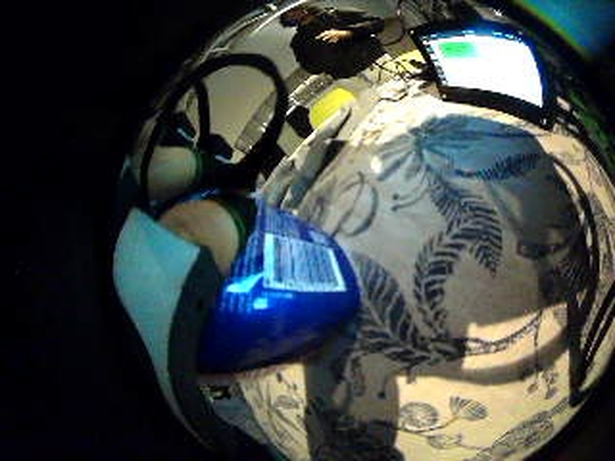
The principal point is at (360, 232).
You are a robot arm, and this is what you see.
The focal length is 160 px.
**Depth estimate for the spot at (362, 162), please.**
~14.7 centimetres

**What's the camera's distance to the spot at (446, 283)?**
~6.3 centimetres

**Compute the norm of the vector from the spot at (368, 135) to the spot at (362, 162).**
~5.9 centimetres

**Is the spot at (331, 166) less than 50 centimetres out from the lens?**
yes

